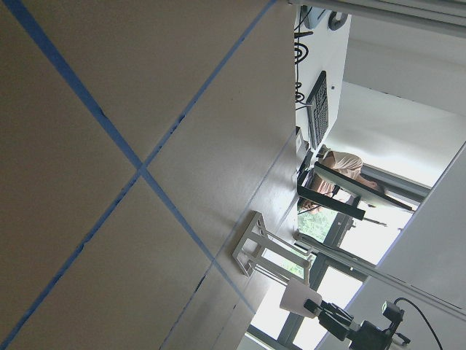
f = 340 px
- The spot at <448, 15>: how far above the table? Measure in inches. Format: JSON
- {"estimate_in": 9.4}
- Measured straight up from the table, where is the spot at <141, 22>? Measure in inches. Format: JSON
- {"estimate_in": 0.0}
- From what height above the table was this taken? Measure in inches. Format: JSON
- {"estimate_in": 9.8}
